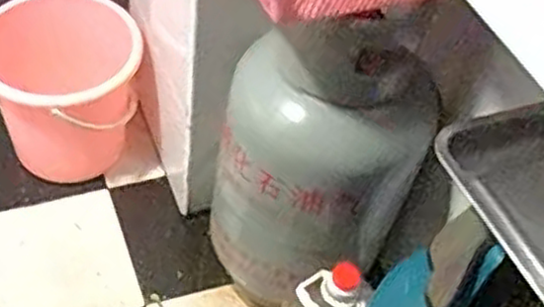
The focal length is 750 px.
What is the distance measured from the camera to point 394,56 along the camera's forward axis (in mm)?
1016

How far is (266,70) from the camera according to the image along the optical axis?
1.129m

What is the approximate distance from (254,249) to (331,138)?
27.7 cm

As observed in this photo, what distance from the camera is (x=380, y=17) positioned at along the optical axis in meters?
0.996

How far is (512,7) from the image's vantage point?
0.606m

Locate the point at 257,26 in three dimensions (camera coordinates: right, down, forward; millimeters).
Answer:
(-23, -188, 1140)

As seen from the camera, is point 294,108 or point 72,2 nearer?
point 294,108

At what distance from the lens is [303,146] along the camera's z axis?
3.715ft

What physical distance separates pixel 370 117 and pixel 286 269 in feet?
1.080

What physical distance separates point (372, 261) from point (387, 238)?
0.065 metres

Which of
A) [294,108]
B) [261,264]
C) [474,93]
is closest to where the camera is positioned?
[474,93]

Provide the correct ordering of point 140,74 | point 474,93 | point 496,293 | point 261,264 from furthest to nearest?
1. point 140,74
2. point 261,264
3. point 474,93
4. point 496,293

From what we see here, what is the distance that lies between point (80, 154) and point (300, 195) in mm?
649

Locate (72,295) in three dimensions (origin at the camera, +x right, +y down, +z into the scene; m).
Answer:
(-0.383, 0.273, 1.403)

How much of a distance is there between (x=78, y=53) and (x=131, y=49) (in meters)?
0.146

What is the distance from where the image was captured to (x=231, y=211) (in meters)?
1.269

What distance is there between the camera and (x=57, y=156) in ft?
5.170

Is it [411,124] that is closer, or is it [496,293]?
[496,293]

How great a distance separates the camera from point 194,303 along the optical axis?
1432 millimetres

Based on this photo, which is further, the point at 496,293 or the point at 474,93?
the point at 474,93

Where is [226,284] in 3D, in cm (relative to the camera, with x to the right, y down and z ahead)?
(-8.7, 25.3, 144.2)

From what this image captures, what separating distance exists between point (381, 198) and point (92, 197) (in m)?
0.685

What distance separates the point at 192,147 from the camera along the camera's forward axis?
137.3 centimetres
